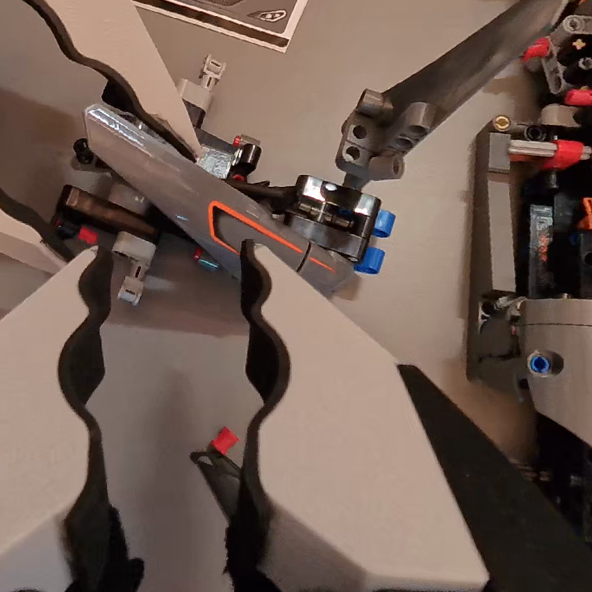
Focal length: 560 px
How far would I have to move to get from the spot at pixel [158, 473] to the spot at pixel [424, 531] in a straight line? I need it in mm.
148 millimeters.

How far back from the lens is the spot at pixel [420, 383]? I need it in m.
0.097 meters.

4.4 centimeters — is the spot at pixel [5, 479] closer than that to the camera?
Nope.

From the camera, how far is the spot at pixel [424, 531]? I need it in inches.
2.8 inches.

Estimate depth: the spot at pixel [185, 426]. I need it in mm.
204 millimeters.

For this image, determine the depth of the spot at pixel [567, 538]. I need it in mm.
75 millimeters.

